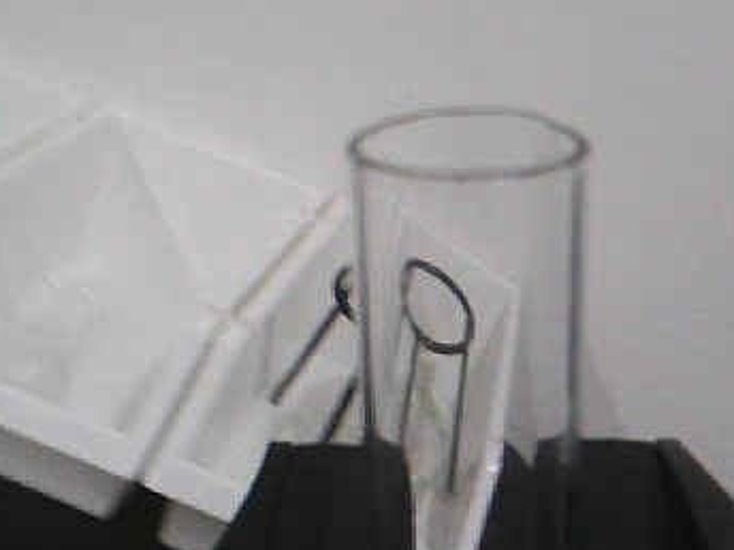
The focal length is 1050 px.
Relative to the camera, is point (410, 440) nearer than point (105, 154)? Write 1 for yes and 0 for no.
1

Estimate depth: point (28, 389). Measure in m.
0.590 m

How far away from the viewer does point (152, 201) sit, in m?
0.688 m

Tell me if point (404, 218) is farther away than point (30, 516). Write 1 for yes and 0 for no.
0

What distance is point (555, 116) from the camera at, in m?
0.610 m

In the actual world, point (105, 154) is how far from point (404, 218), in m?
0.592 m

